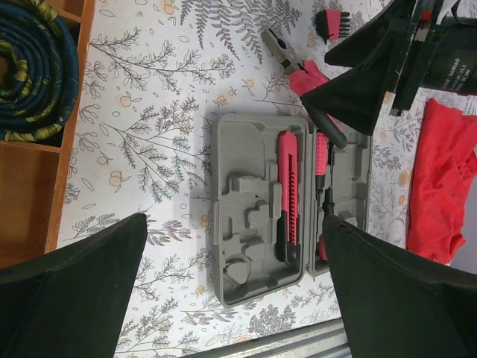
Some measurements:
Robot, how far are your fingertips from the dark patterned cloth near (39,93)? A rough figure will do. Roughly 15cm
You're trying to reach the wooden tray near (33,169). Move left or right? Left
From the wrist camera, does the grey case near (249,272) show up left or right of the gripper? Right
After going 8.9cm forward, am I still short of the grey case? No
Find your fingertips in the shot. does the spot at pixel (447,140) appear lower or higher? Higher
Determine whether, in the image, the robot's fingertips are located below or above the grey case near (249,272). Above
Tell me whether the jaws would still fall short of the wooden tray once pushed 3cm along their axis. Yes
